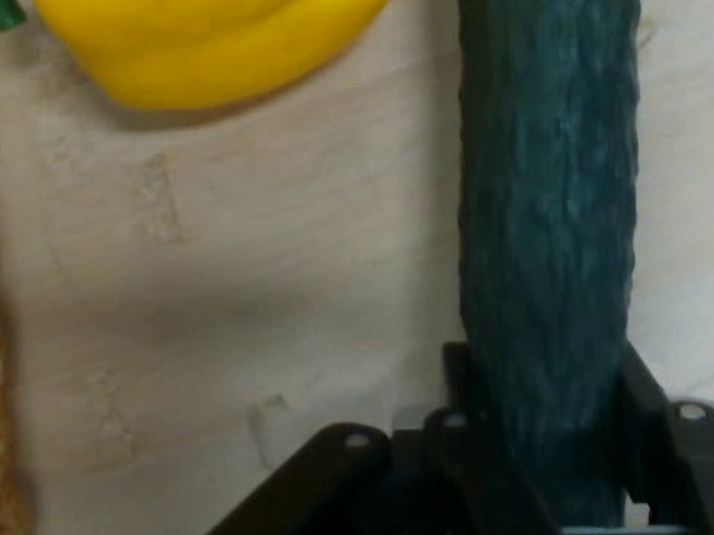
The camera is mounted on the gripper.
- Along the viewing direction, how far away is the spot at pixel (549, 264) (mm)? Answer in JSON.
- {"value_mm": 164}
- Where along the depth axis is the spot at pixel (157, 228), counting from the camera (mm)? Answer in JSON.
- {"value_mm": 237}
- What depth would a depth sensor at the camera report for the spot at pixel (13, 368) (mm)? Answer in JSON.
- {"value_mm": 239}
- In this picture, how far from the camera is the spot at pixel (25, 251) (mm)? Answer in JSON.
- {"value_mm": 242}
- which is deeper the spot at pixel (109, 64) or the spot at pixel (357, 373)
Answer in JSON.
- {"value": "spot at pixel (357, 373)"}
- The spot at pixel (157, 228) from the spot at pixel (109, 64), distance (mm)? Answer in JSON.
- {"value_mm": 54}
